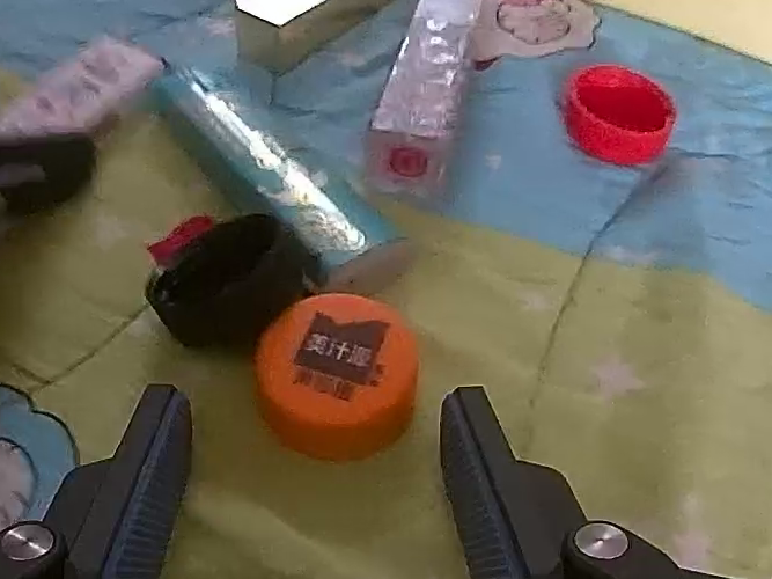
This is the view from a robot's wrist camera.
Of the orange cap at (337, 364) and the red cap at (620, 118), the shallower in depth is the orange cap.
A gripper closing on the orange cap at (337, 364) needs an opening of about 3 centimeters.
